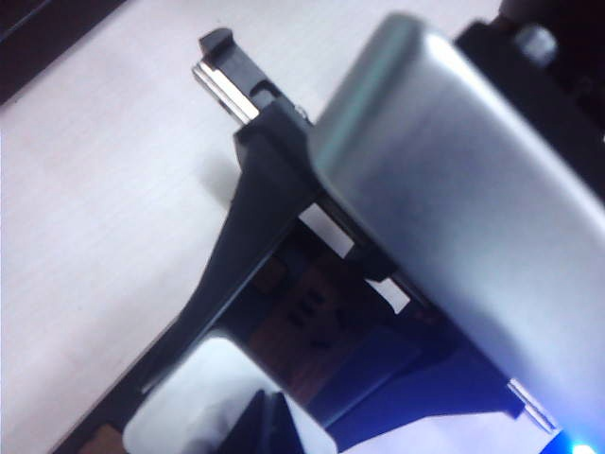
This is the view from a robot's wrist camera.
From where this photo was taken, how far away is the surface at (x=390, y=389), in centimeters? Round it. About 12cm.
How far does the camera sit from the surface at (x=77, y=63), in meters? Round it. I'd say 0.18m.
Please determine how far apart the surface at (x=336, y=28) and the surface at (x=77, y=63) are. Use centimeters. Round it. They're about 12cm apart.
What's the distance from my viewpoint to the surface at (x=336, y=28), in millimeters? Estimated at 208mm.
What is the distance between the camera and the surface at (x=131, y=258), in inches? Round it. Close to 7in.
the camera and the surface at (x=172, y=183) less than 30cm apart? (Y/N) Y
